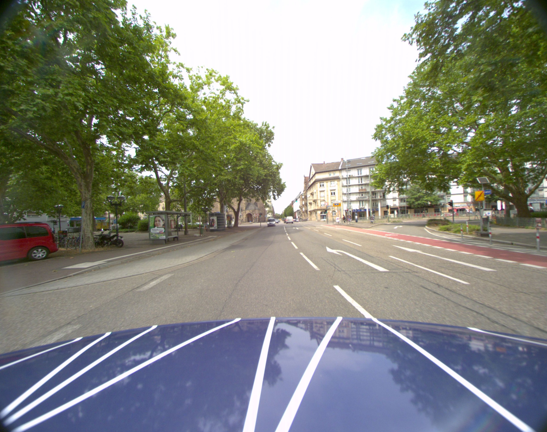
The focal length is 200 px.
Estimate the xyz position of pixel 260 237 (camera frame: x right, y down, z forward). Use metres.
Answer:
(-1.31, 2.17, 20.02)

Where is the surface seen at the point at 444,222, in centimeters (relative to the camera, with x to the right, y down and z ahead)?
(2018, 76, 2328)

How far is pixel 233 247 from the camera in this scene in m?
13.5

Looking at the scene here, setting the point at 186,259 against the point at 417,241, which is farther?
the point at 417,241

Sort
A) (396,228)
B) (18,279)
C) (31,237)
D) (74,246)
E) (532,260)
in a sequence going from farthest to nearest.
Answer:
1. (396,228)
2. (74,246)
3. (31,237)
4. (532,260)
5. (18,279)

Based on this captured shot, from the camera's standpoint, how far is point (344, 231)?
64.6 ft

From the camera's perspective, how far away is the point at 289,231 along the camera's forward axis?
79.3 feet

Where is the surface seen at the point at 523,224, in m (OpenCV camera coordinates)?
(21.36, 0.75, 16.84)

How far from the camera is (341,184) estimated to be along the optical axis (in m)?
71.2

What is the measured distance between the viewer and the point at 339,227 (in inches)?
1060

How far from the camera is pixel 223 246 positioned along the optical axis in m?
13.9

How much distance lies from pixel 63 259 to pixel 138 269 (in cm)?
575

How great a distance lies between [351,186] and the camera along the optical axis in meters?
69.9

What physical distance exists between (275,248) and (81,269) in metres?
8.19

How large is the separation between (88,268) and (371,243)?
43.8 ft

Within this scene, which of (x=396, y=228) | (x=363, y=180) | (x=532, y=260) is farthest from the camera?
(x=363, y=180)

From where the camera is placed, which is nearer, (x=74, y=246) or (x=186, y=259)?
(x=186, y=259)

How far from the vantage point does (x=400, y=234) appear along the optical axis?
16.5m

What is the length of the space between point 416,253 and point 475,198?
8.40 m

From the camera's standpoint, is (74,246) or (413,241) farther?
(74,246)

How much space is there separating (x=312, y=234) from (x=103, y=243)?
16.3m

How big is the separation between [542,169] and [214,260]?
35358mm

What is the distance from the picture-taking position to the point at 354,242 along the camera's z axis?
11.7 meters
